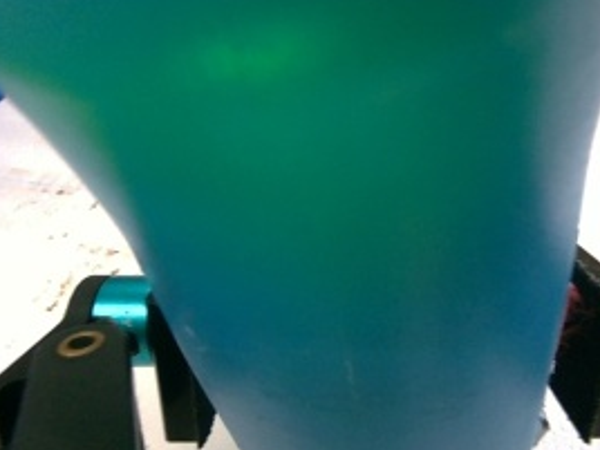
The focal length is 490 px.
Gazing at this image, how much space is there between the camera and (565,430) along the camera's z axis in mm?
145

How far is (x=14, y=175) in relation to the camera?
1.041 ft

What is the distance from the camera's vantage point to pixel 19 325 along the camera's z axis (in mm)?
223

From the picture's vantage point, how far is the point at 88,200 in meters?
0.281

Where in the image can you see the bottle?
[354,227]

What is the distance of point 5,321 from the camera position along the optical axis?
22.7cm

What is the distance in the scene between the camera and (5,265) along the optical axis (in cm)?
25.5

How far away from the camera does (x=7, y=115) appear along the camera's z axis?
38.3cm
